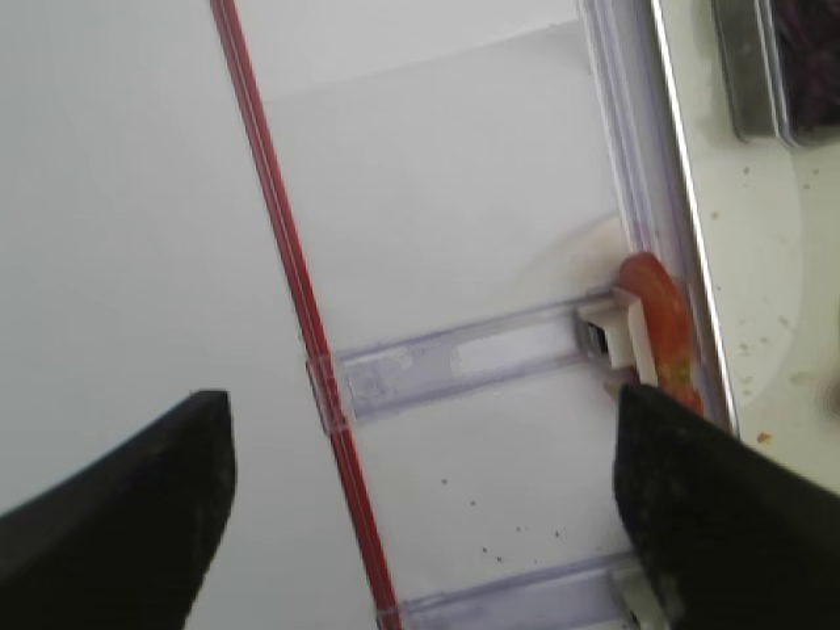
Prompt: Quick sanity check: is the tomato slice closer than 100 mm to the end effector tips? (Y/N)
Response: N

